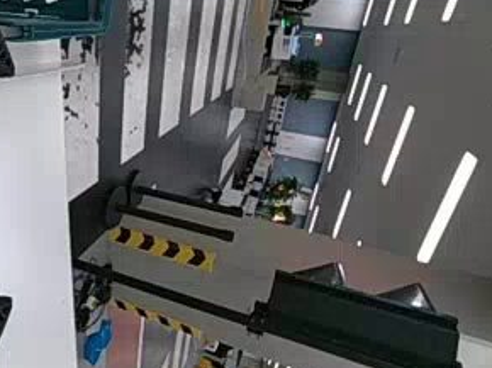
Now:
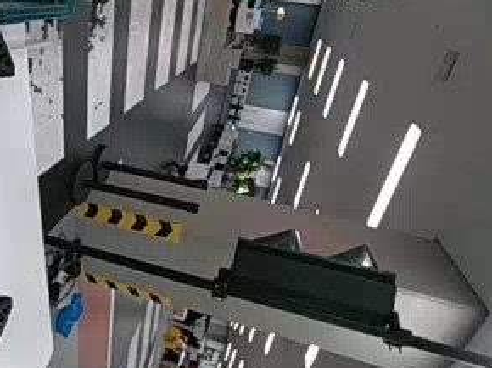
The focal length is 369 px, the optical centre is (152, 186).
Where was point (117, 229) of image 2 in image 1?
[149, 256]
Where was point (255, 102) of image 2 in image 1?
[291, 128]
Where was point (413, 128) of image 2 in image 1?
[467, 155]
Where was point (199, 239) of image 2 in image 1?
[233, 269]
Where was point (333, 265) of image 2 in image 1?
[382, 304]
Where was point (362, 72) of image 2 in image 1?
[406, 97]
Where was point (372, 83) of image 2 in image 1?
[418, 109]
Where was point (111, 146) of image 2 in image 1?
[144, 171]
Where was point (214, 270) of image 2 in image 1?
[250, 303]
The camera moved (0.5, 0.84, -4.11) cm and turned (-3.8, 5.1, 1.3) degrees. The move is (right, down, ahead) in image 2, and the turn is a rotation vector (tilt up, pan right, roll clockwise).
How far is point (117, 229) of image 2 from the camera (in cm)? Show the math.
Same point in image 1: (149, 256)
Lens distortion: small
With the camera's turn undone = (149, 256) rotated by (3.8, -5.1, -1.3) degrees = (118, 232)
Disparity in y = 232 - 229 = 3 px, too small to triangulate
Depth by eye: about 278.4 cm
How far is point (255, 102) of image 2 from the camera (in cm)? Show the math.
Same point in image 1: (291, 128)
Lens distortion: small
With the camera's turn undone = (291, 128) rotated by (3.8, -5.1, -1.3) degrees = (255, 102)
Disparity in x = 255 - 255 = 0 px, too small to triangulate
Depth by eye: about 1503.4 cm
